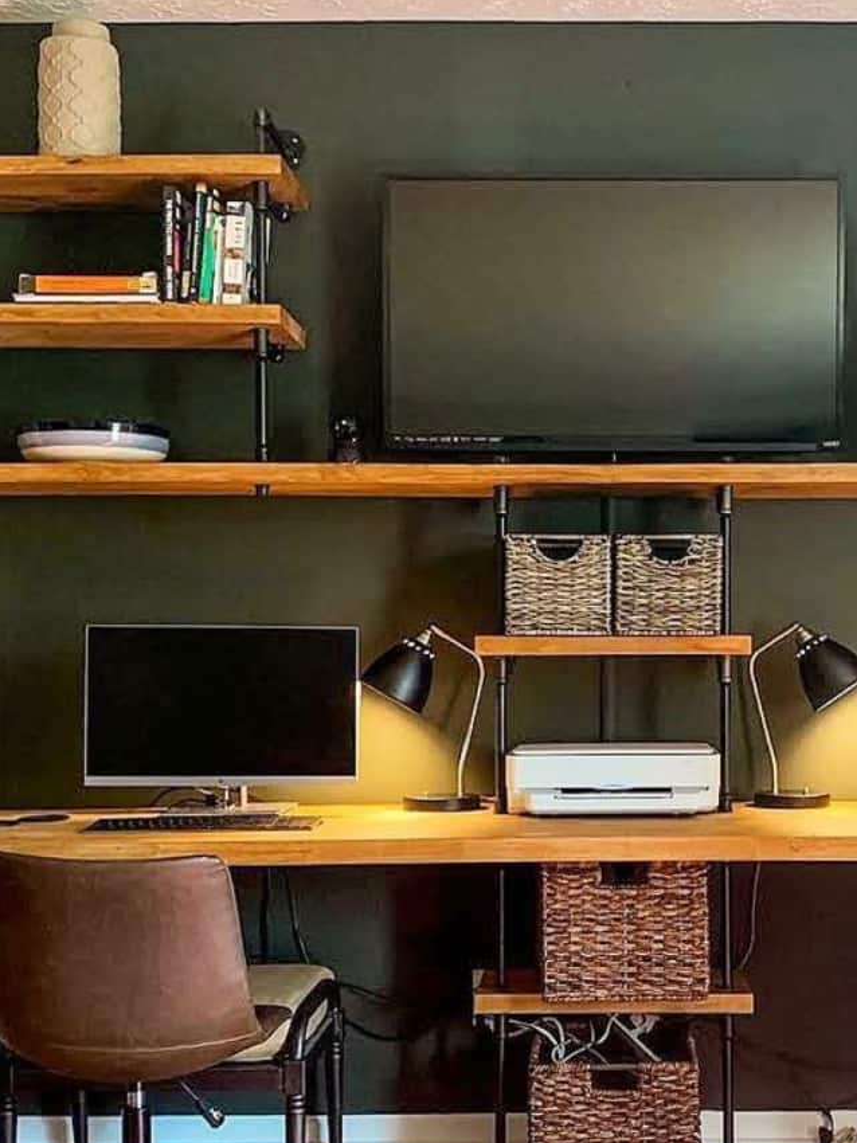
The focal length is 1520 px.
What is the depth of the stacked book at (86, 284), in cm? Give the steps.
Opposite edges: (16, 286), (159, 286)
True size ≈ 29.0 cm
Size in the image = 159 - 16 = 143 px
Depth = focal length · true size / size in the image = 1520 · 29.0 / 143 = 308.3 cm
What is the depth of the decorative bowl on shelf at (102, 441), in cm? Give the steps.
Opposite edges: (16, 441), (171, 441)
True size ≈ 31.3 cm
Size in the image = 171 - 16 = 155 px
Depth = focal length · true size / size in the image = 1520 · 31.3 / 155 = 306.9 cm
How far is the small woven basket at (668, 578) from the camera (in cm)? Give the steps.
Opposite edges: (613, 585), (723, 585)
True size ≈ 23.1 cm
Size in the image = 723 - 613 = 110 px
Depth = focal length · true size / size in the image = 1520 · 23.1 / 110 = 319.2 cm
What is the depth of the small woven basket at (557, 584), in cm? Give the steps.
Opposite edges: (502, 584), (613, 584)
True size ≈ 23.0 cm
Size in the image = 613 - 502 = 111 px
Depth = focal length · true size / size in the image = 1520 · 23.0 / 111 = 315.0 cm
